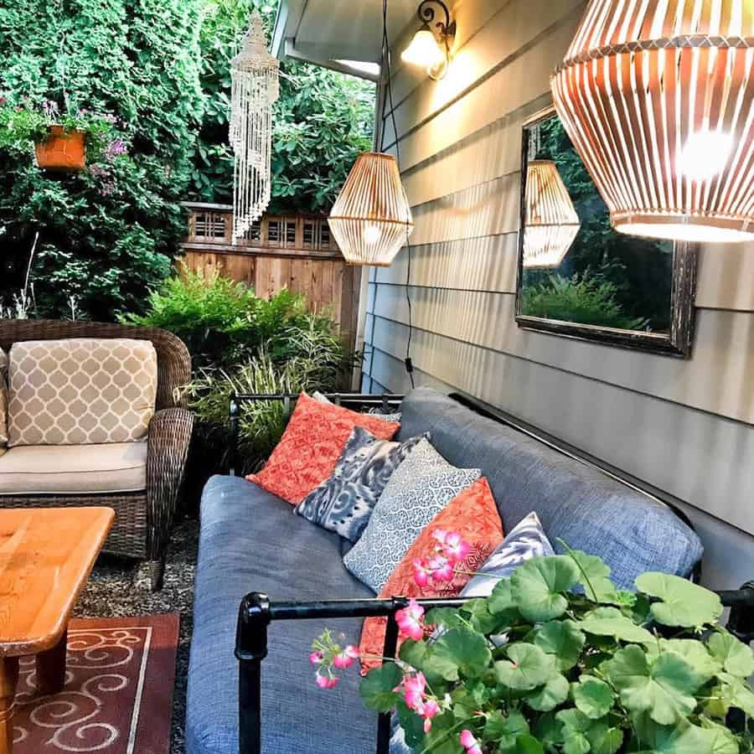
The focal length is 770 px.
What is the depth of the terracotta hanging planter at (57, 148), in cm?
462.5
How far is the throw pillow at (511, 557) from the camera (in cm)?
137.0
